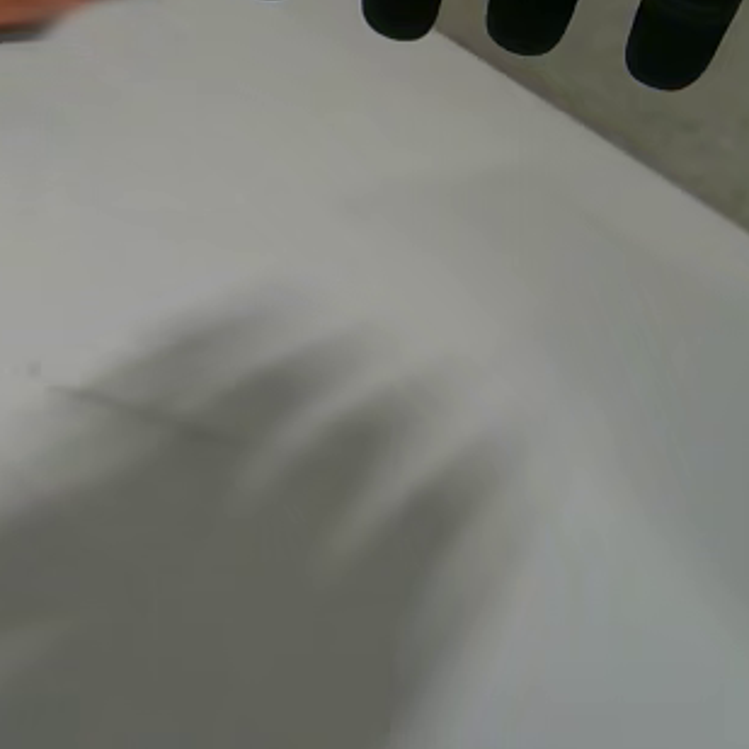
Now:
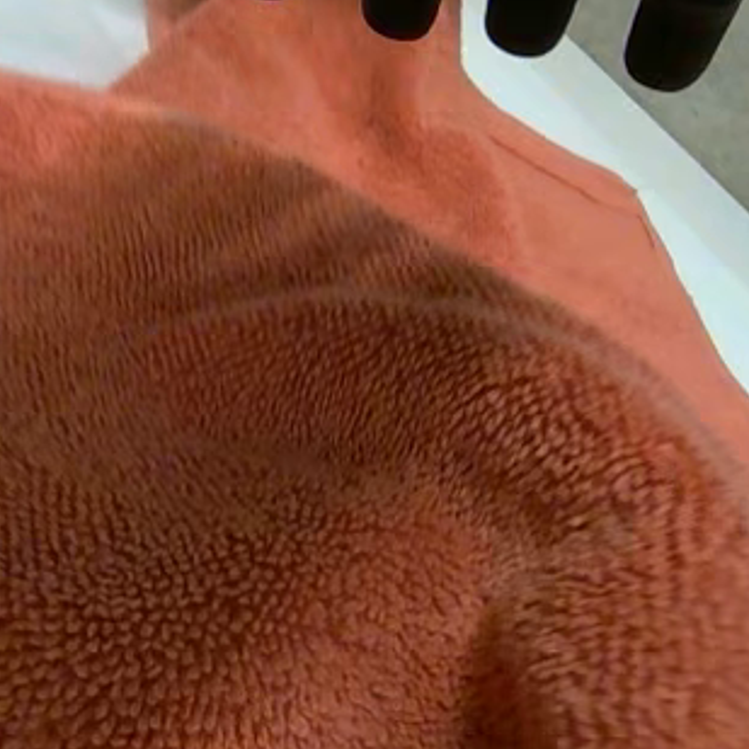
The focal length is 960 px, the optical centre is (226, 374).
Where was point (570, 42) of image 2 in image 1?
out of view
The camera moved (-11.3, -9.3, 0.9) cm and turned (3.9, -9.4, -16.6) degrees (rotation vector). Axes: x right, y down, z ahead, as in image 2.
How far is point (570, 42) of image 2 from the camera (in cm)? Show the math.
Same point in image 1: out of view, so can't triangulate
Depth: about 76.7 cm
